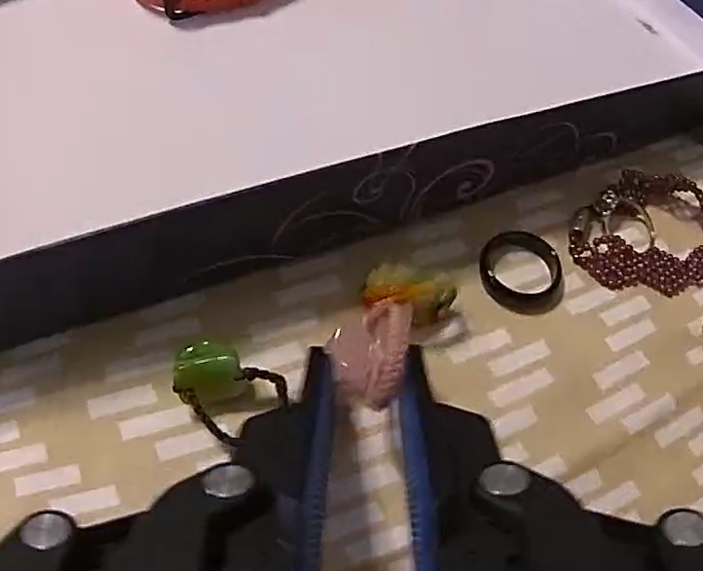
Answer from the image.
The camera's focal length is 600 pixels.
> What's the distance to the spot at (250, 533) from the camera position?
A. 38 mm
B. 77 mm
B
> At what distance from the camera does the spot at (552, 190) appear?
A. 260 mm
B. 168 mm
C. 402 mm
B
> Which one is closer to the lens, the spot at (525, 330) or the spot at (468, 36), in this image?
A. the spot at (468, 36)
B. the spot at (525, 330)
B
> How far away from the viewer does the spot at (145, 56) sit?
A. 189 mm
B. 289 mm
A
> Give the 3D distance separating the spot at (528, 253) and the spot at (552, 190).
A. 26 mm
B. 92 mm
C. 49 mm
A
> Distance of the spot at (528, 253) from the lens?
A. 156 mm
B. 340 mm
A
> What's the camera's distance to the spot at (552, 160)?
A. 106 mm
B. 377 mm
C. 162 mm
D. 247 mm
C
